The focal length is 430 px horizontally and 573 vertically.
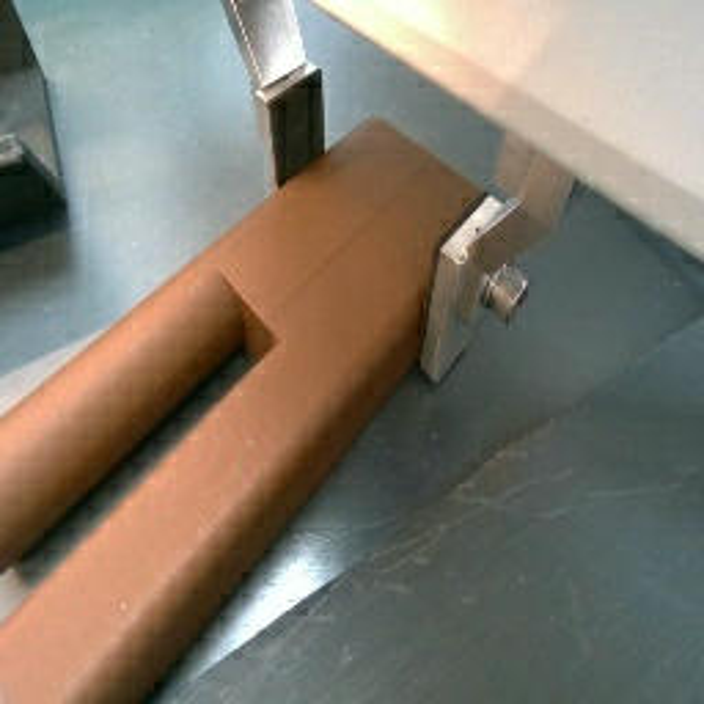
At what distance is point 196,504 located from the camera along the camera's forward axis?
99mm

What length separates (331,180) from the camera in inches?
5.76

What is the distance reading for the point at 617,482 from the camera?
9.2 centimetres

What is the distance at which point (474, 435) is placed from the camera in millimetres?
129

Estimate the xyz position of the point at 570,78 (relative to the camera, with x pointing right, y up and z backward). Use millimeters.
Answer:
(34, 30, -63)

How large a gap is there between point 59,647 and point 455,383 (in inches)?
4.44

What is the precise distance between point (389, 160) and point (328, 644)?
0.117 metres

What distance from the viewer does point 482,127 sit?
19.5 centimetres

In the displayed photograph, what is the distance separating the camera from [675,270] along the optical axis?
0.522ft

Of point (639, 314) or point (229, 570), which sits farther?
point (639, 314)

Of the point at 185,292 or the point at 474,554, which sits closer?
the point at 474,554

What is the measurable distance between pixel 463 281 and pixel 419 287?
0.059 ft

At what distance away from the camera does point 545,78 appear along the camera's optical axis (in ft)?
0.214

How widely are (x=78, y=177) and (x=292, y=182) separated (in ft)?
0.324

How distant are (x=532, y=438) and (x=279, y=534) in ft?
0.233

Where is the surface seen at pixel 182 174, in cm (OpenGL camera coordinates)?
(-6.7, 5.6, -17.8)

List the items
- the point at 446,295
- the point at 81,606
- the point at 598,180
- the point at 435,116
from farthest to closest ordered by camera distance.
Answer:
the point at 435,116 → the point at 446,295 → the point at 81,606 → the point at 598,180

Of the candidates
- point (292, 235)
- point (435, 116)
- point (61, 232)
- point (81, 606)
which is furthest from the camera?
point (435, 116)

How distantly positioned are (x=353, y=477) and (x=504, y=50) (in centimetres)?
8.7

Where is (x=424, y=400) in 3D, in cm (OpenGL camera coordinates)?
(2.5, -1.1, -13.4)

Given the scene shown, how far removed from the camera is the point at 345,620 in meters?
0.090

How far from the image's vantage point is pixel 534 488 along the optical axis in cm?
10.0

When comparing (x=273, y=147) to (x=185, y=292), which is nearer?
(x=185, y=292)
